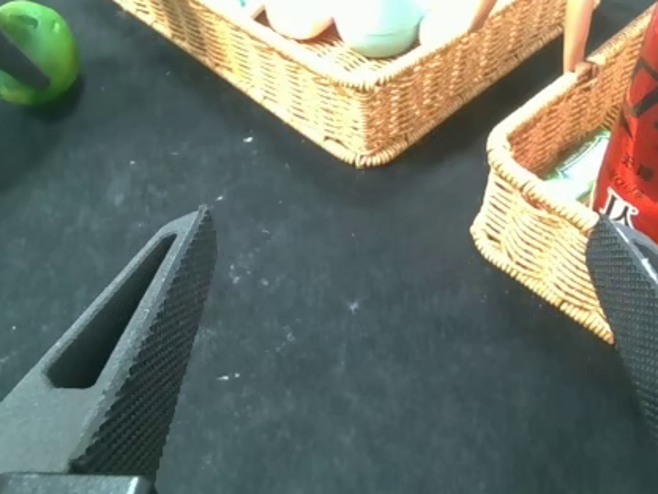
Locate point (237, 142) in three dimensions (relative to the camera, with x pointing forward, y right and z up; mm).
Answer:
(369, -64, 74)

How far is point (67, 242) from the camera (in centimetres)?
32.4

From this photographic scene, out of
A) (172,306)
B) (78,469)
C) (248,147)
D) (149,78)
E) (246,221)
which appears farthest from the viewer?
(149,78)

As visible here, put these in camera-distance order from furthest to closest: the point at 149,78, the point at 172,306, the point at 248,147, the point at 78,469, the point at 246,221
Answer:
the point at 149,78, the point at 248,147, the point at 246,221, the point at 172,306, the point at 78,469

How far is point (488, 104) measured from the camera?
14.54 inches

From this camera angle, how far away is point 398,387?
245mm

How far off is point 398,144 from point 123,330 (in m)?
0.275

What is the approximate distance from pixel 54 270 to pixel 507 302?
261 millimetres

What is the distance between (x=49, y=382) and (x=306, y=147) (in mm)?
295

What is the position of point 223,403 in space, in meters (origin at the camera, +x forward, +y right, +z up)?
(0.250, -0.050, -0.075)

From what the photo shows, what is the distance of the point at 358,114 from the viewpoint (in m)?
0.311

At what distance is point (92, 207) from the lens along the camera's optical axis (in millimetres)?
341

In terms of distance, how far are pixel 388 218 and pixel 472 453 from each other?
0.143 meters

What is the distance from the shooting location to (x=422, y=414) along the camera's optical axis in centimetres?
23.6

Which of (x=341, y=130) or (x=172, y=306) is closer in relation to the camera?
(x=172, y=306)

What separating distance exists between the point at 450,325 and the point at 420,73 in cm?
15.6

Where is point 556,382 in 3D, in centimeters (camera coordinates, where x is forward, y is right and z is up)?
(23.8, 10.9, -6.5)

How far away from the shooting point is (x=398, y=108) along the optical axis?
0.321m

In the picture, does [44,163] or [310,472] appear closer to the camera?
[310,472]

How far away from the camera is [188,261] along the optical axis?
0.109m

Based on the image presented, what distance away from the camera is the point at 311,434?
0.236 metres

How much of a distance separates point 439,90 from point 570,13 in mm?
95

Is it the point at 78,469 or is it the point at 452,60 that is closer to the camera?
the point at 78,469
